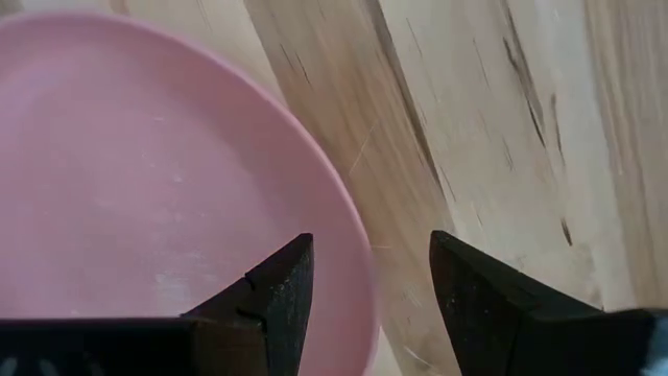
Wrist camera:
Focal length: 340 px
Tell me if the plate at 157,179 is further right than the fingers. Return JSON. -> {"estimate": false}
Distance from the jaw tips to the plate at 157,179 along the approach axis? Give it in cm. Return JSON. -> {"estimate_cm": 3.8}
